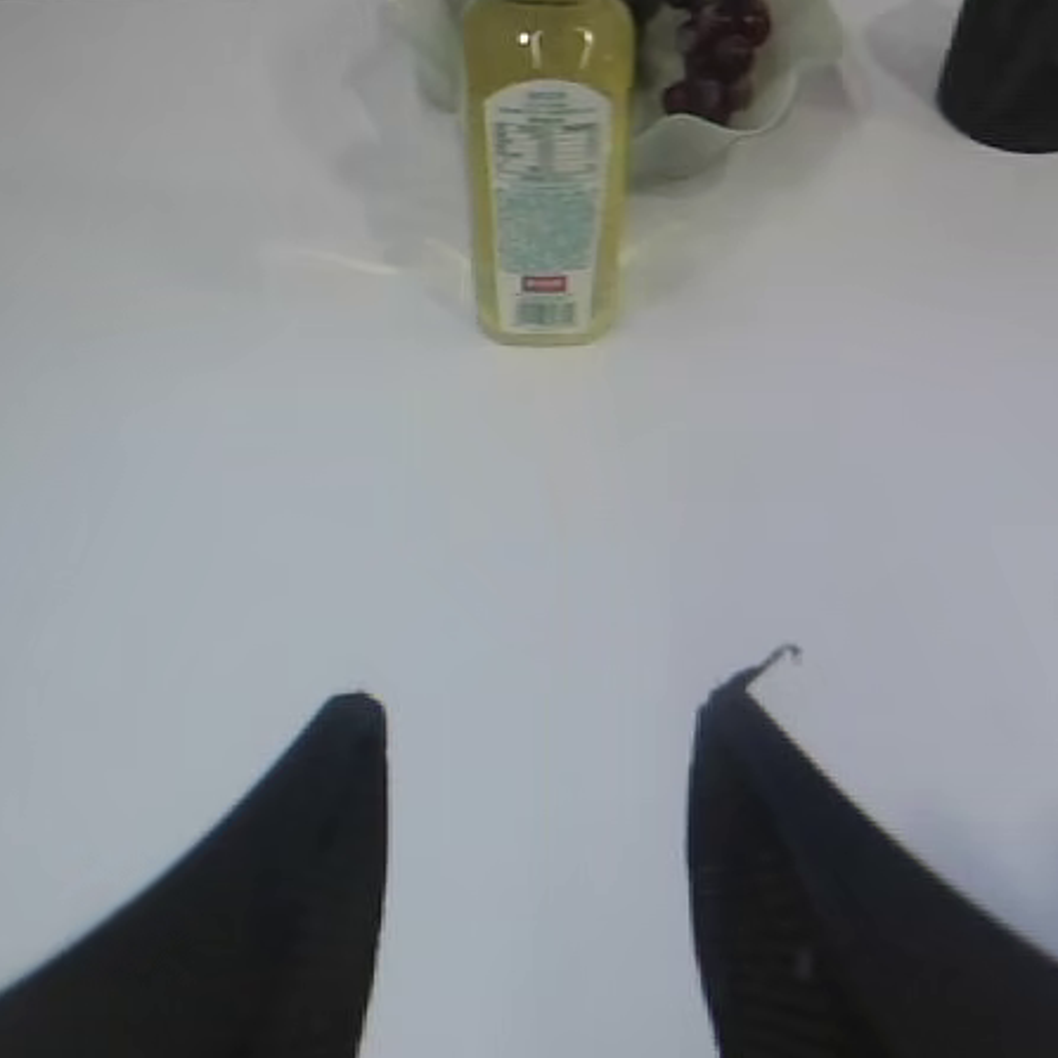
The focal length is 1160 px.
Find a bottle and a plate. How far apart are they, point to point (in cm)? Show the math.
Bottle: pixel (545, 164), depth ≈ 41.9 cm
Plate: pixel (782, 41), depth ≈ 55.4 cm
Offset in the image plane ≈ 14.8 cm
Depth offset = 55.4 − 41.9 = 13.5 cm
Distance = √(offset in the image plane² + depth offset²) = √(14.8² + 13.5²) = 20.0 cm
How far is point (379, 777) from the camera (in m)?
0.111
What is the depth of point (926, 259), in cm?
52.9
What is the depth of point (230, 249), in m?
0.529
